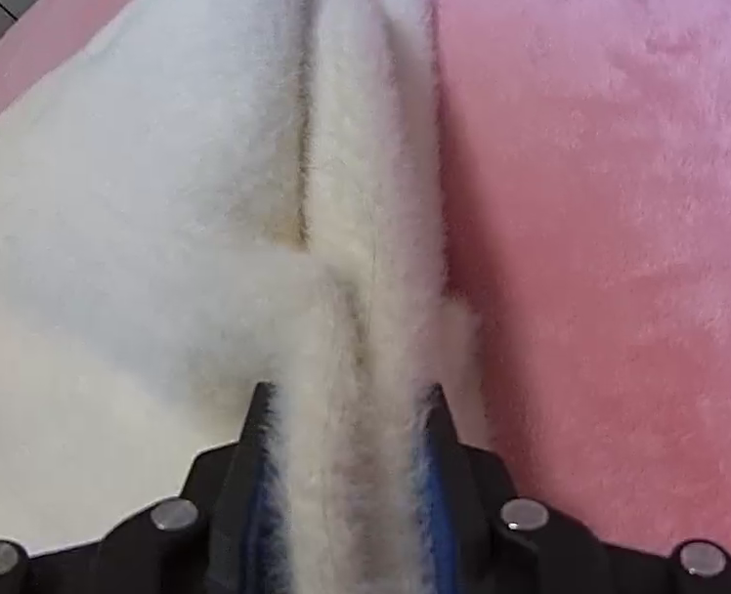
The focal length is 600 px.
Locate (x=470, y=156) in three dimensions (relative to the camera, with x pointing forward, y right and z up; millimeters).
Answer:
(185, 33, 44)

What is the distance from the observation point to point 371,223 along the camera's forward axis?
0.470ft

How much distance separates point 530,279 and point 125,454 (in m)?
0.114

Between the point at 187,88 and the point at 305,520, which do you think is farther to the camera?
the point at 187,88

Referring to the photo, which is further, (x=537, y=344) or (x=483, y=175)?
(x=483, y=175)

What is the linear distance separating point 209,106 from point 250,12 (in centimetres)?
3.8

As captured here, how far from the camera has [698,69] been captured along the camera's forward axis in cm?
15.1

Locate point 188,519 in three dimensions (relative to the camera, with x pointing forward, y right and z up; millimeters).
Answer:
(78, -25, -32)

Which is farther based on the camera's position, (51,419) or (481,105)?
(481,105)

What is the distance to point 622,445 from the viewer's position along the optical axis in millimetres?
126

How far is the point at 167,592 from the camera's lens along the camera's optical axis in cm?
6.7

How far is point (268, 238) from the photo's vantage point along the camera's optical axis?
14.6 centimetres

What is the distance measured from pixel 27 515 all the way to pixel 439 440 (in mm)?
126

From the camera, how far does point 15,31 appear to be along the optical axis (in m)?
1.176

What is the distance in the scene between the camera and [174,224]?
0.153m

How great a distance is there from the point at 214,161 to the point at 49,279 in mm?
70

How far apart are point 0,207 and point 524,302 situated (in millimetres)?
195

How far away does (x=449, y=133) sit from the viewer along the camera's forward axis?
0.194m

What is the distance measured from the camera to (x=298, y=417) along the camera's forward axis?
0.352ft

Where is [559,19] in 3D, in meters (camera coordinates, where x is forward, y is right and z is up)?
(0.188, 0.069, 0.097)

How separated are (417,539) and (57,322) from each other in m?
0.129

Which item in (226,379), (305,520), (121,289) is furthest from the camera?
(121,289)

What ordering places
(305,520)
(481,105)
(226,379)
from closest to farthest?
(305,520) → (226,379) → (481,105)
